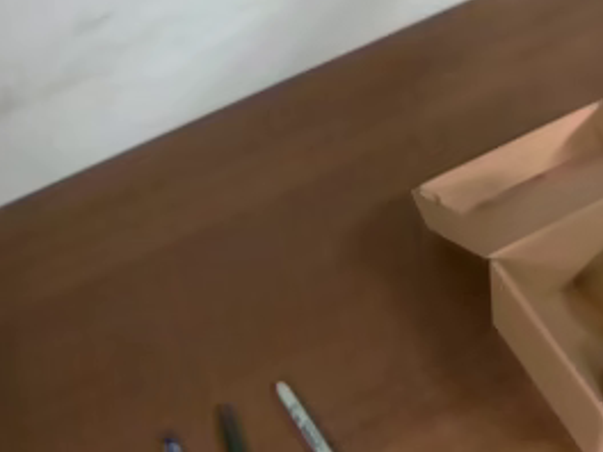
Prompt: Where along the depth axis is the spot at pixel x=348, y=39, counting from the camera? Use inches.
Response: 32.8 inches

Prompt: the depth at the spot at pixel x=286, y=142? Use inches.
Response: 31.0 inches

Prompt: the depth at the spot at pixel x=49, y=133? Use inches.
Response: 30.7 inches

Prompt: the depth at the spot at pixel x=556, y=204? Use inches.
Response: 23.0 inches

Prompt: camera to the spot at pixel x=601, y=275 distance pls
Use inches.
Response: 24.2 inches

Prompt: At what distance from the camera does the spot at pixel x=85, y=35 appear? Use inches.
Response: 28.0 inches

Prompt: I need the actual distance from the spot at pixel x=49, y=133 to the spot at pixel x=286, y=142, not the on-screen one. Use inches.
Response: 10.0 inches

